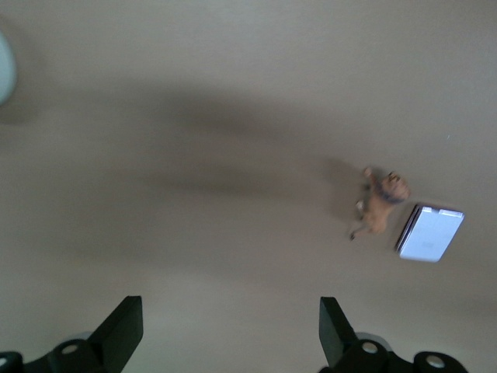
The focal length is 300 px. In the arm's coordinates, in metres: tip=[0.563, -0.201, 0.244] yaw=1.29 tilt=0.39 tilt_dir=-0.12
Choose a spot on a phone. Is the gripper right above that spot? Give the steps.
Phone: at (429, 233)
Going straight down, the gripper lands at: (229, 150)
Offset right in the picture ≈ 0.293 m
Offset up in the picture ≈ -0.137 m
Picture right, in the arm's axes = (cos(yaw), sin(yaw)) = (cos(1.29), sin(1.29)) = (0.277, 0.961)
Picture up, in the arm's axes = (-sin(yaw), cos(yaw)) = (-0.961, 0.277)
Move = offset right * picture right + offset up * picture up = 0.293 * (0.277, 0.961) + (-0.137) * (-0.961, 0.277) = (0.213, 0.244) m
Goal = tip + move = (0.563, -0.201) + (0.213, 0.244) = (0.776, 0.043) m
Length of the move = sqrt(0.213^2 + 0.244^2) = 0.324 m
Lined up (within 0.02 m)? 0.324 >= 0.02, so no
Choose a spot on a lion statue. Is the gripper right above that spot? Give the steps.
Lion statue: at (380, 203)
Going straight down, the gripper lands at: (229, 150)
Offset right in the picture ≈ 0.186 m
Offset up in the picture ≈ -0.059 m
Picture right, in the arm's axes = (cos(yaw), sin(yaw)) = (cos(1.29), sin(1.29)) = (0.277, 0.961)
Picture up, in the arm's axes = (-sin(yaw), cos(yaw)) = (-0.961, 0.277)
Move = offset right * picture right + offset up * picture up = 0.186 * (0.277, 0.961) + (-0.059) * (-0.961, 0.277) = (0.108, 0.162) m
Goal = tip + move = (0.563, -0.201) + (0.108, 0.162) = (0.671, -0.039) m
Length of the move = sqrt(0.108^2 + 0.162^2) = 0.195 m
Lined up (within 0.02 m)? 0.195 >= 0.02, so no
